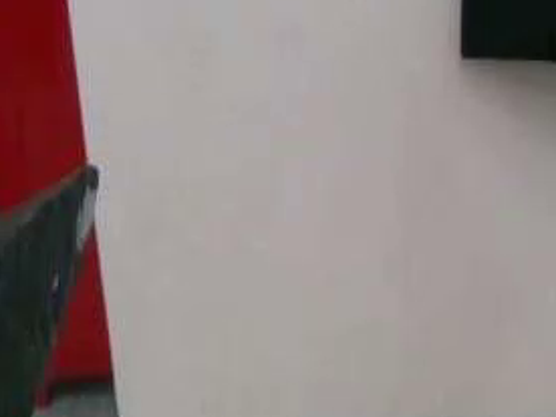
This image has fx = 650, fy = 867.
> Which one's nearer, pixel (79, 65) or pixel (172, 345)?
Pixel (79, 65).
> I need to know: is pixel (268, 319) over 42 cm from the camera?
Yes.
> Range to pixel (528, 33)? Answer in cm.
Approx. 63.1 cm.
> How far is pixel (121, 305) from me, looking through this camera? Answer in cm.
Approx. 76.1 cm.
